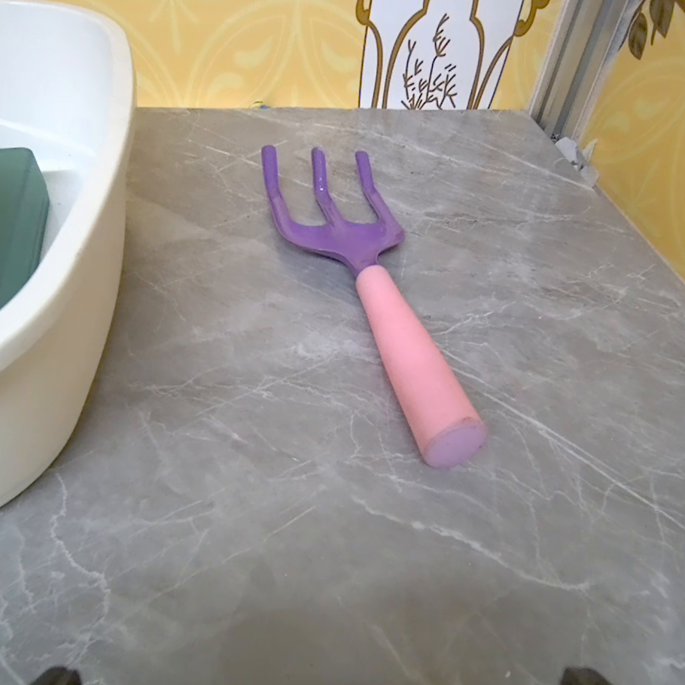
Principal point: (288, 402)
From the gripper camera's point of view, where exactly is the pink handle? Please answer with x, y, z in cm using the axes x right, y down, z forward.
(5.2, 0.6, 19.1)

